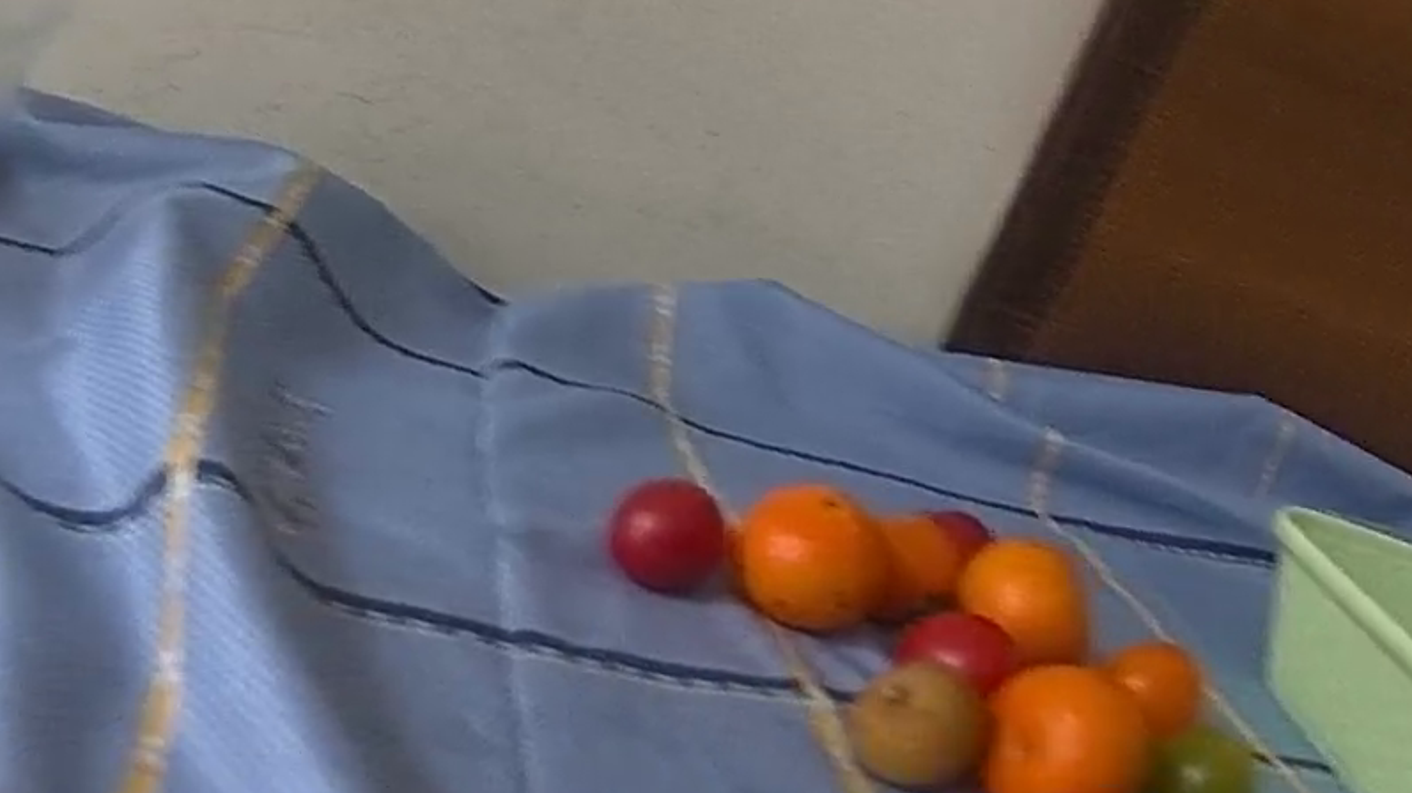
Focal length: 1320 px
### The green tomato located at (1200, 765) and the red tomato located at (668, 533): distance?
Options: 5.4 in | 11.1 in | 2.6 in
5.4 in

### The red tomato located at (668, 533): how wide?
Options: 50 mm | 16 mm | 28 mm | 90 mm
28 mm

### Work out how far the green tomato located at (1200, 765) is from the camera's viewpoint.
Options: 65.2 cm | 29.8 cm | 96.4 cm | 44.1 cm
29.8 cm

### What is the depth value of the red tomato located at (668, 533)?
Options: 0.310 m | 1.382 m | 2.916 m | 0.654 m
0.310 m

